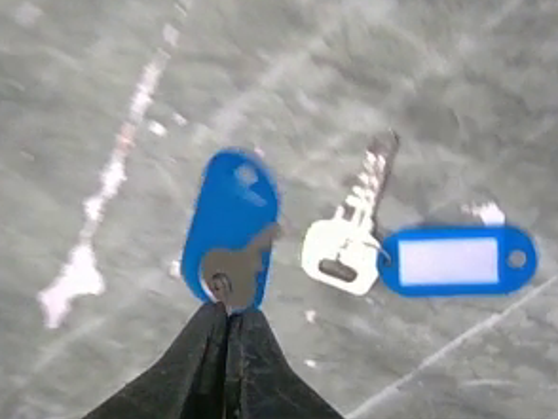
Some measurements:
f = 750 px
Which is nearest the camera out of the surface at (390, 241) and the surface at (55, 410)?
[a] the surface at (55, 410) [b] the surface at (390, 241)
b
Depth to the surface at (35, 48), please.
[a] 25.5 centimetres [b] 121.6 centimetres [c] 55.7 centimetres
a
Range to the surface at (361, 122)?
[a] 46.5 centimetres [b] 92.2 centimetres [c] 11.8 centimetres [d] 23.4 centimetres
d
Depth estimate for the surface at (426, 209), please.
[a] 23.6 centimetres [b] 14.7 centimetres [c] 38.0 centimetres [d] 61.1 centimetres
a
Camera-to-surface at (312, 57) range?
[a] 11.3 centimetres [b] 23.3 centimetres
b
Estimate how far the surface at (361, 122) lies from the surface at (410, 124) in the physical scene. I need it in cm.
1.5 centimetres
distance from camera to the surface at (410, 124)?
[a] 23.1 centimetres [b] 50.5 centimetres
a
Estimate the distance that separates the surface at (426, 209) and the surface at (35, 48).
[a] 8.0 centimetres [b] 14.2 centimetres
b
